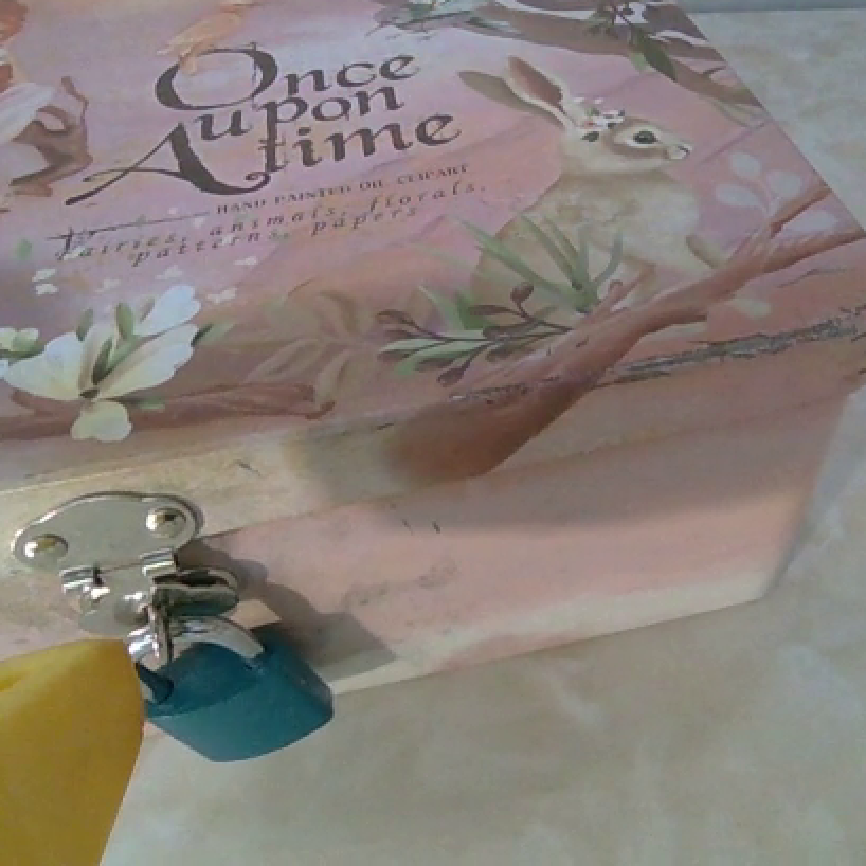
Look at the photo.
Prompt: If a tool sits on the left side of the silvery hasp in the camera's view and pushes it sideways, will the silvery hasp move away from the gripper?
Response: No.

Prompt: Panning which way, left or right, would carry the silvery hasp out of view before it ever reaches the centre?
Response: Right.

